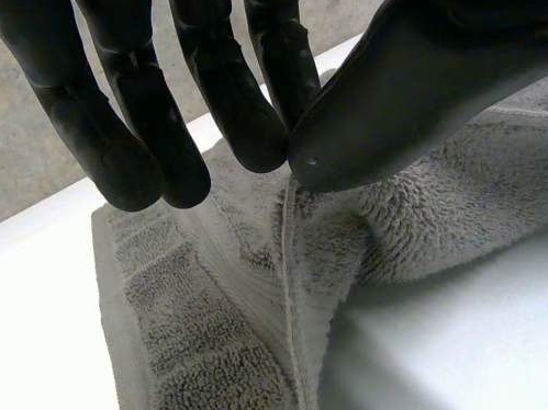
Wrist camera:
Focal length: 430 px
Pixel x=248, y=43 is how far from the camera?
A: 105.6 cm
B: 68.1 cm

B

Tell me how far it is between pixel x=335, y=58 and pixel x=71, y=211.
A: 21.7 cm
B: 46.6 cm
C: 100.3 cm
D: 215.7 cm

B

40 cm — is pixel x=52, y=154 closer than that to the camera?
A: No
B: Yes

A

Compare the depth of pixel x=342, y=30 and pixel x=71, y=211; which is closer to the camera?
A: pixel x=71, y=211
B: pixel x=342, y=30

A

